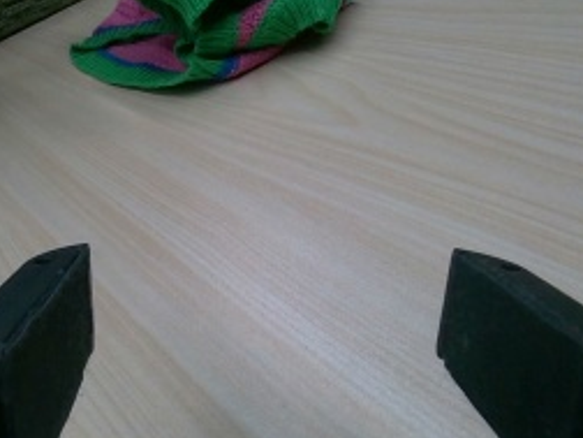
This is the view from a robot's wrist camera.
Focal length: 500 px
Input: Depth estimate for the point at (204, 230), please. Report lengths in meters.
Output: It's roughly 0.198 m from the lens.
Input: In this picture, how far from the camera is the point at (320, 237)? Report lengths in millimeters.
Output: Somewhere near 187 mm.
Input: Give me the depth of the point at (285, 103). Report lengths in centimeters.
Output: Estimated at 25.7 cm.
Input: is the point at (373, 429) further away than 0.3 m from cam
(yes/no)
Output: no
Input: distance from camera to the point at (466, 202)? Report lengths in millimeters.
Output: 189 mm, roughly.
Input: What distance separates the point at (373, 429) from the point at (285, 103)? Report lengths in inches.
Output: 6.7 in
